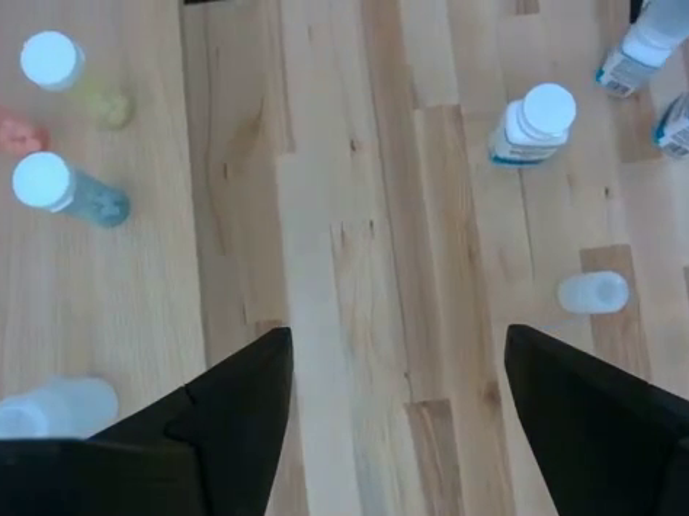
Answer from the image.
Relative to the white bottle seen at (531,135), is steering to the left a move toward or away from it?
away from
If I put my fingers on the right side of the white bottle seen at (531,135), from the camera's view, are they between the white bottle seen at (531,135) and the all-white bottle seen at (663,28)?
yes
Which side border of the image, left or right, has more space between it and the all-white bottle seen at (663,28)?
left
